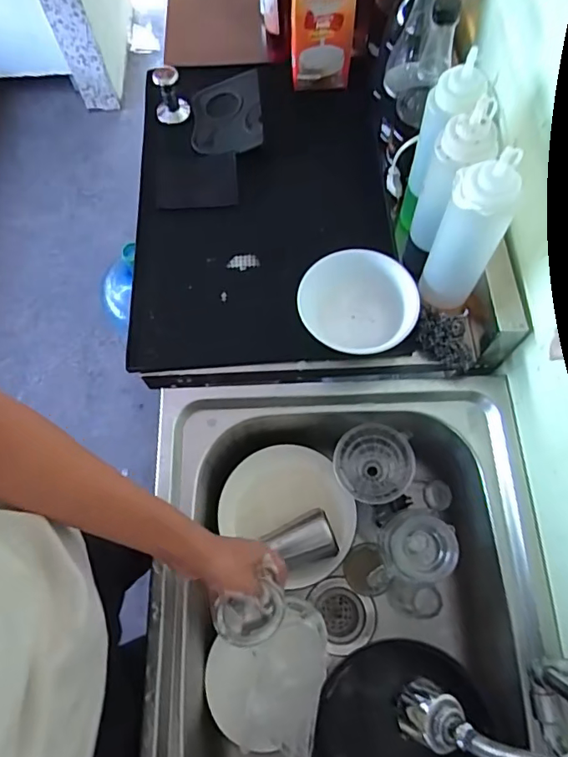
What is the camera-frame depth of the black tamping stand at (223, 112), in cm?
86.2
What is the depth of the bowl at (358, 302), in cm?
69.3
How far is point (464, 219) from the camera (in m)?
0.581
